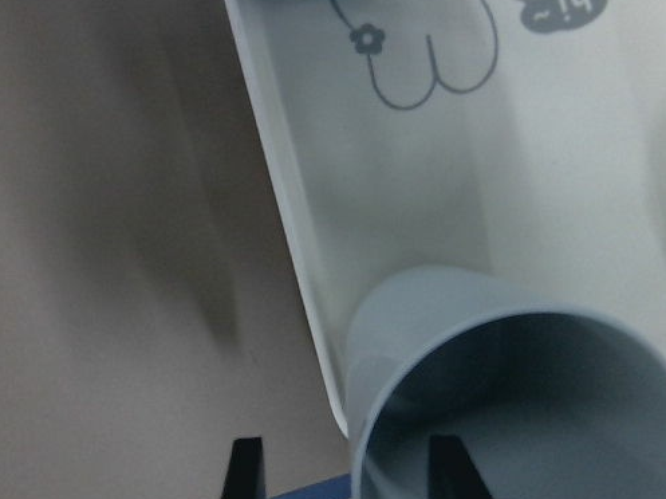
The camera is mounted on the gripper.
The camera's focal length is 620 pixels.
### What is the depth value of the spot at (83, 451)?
0.209 m

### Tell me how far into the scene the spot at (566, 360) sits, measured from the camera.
0.191 m

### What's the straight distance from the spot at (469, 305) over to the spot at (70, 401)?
0.136 m

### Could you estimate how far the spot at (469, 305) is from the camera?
0.165 m

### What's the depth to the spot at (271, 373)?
0.213 m

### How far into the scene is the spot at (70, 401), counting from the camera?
0.205 m

